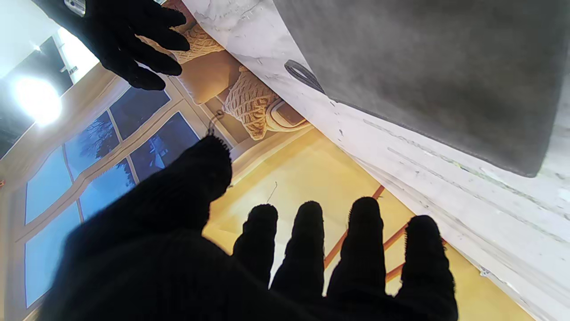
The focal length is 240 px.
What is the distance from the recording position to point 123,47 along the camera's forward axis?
0.254 metres

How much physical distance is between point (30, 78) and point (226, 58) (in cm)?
436.2

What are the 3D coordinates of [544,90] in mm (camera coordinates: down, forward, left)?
(-39, 130, -143)

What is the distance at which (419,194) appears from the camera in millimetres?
406

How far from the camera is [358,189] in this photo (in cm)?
55.5

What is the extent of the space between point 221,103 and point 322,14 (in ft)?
1.861

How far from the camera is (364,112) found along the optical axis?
0.328m

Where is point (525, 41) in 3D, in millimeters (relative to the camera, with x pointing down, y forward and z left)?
(-62, 122, -124)

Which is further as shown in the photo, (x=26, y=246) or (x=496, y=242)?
(x=26, y=246)

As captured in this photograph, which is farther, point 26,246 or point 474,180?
point 26,246

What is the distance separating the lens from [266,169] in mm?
618

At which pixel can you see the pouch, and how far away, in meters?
(427,76), 0.193 meters

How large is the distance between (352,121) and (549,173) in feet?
0.819

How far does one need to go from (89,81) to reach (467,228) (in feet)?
4.372

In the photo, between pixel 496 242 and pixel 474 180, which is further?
pixel 496 242

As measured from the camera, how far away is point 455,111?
196 millimetres

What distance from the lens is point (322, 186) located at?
572 millimetres

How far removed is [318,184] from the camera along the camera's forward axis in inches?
22.67
